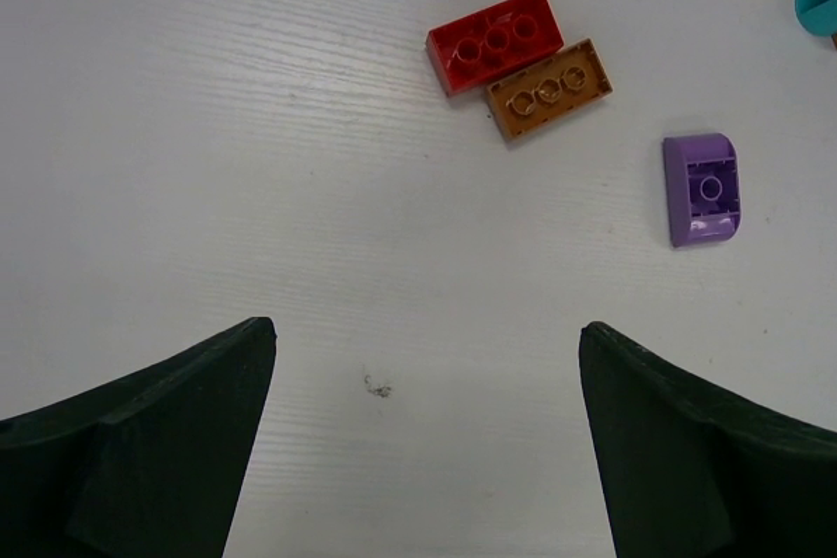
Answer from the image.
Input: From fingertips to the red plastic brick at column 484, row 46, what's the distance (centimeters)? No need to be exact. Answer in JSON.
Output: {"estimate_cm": 18}
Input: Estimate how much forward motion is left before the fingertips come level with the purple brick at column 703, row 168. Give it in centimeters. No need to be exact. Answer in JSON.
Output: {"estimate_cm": 15}
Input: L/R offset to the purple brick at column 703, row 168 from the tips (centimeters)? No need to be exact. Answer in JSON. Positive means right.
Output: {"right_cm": 15}
